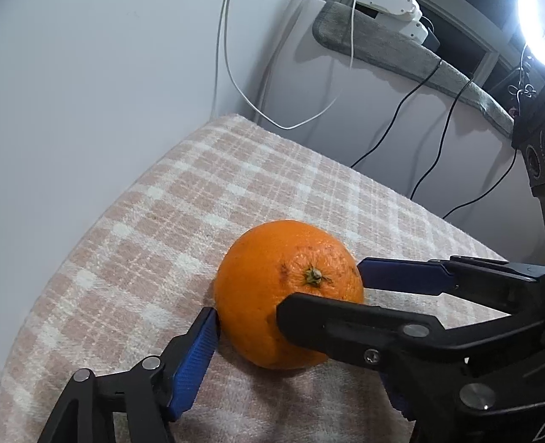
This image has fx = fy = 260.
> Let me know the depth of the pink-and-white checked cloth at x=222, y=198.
18.9 cm
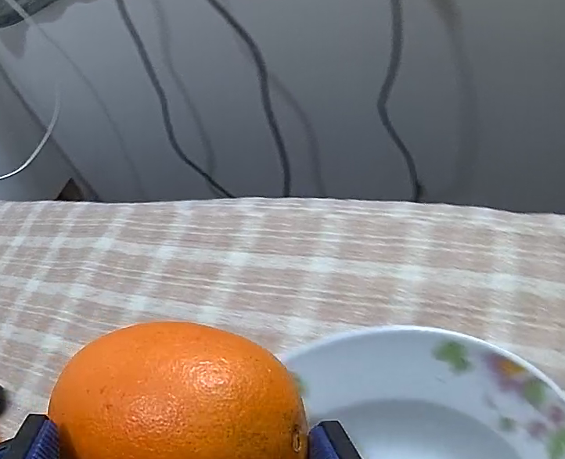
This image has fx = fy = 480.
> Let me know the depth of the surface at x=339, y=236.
27.0 cm
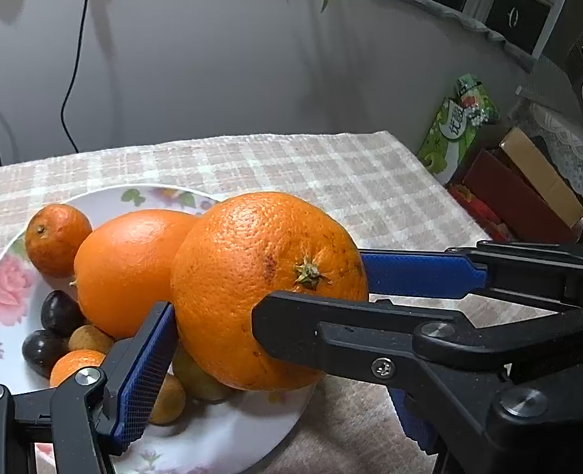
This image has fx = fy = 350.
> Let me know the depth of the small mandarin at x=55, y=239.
14.4 cm
